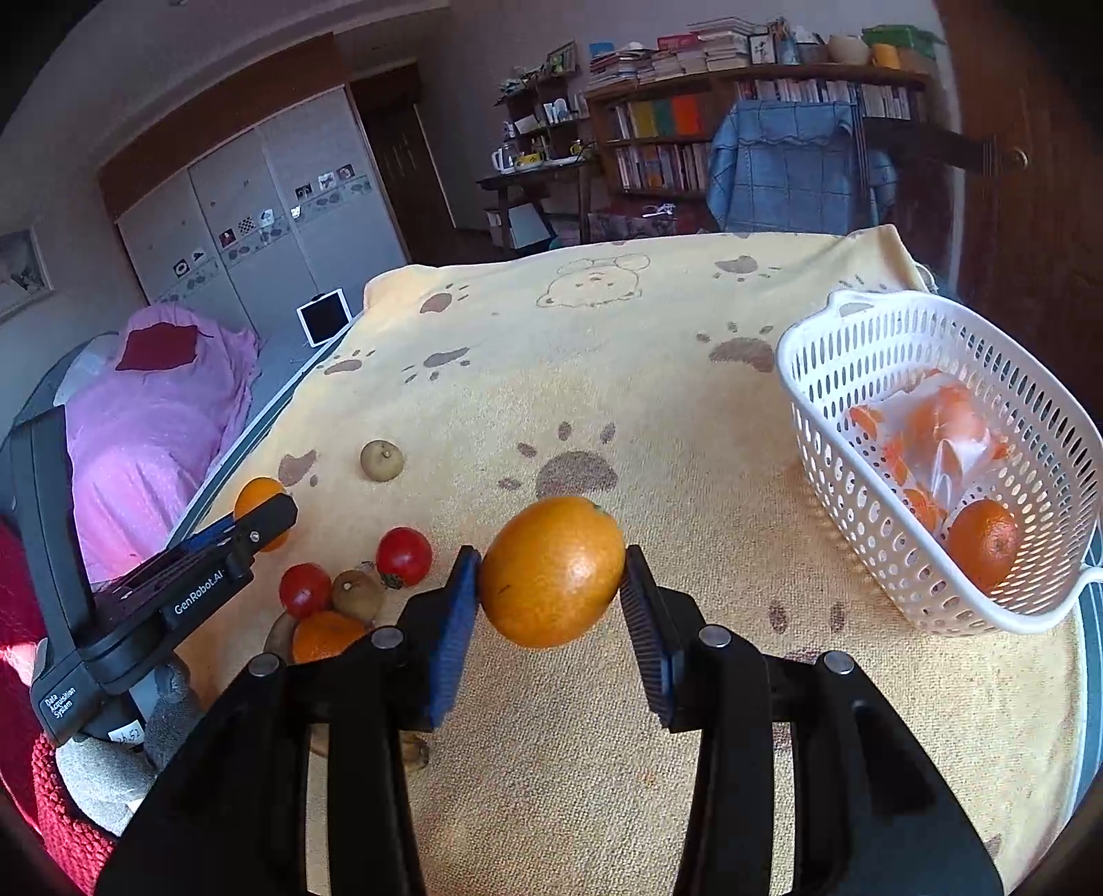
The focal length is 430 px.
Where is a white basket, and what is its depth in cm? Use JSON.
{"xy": [867, 343], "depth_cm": 16.6}
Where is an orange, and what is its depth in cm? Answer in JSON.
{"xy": [549, 573], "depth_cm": 10.4}
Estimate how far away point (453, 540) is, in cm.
21.6
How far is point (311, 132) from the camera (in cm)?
232.6
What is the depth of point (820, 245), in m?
0.34
